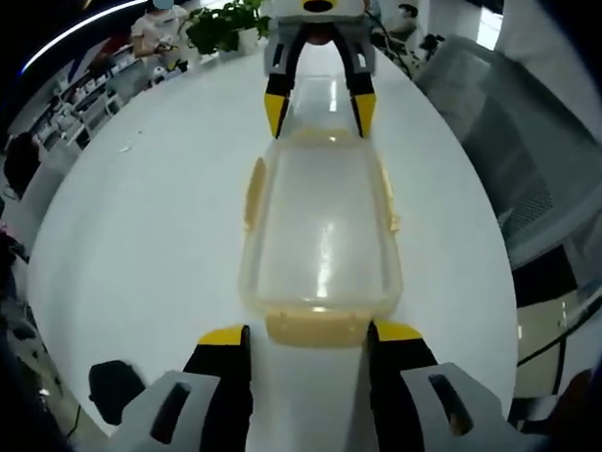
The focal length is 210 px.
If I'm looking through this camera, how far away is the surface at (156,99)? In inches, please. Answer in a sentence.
The surface at (156,99) has a depth from the camera of 18.0 inches.
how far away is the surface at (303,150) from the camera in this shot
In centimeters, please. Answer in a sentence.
The surface at (303,150) has a depth from the camera of 21.2 centimeters.
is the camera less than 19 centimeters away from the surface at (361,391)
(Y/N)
Y
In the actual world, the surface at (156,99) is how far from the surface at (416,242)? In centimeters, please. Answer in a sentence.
The real-world distance between the surface at (156,99) and the surface at (416,242) is approximately 77.5 centimeters.
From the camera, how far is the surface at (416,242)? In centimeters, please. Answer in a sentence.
Measured from the camera, the surface at (416,242) is 14.8 centimeters away.
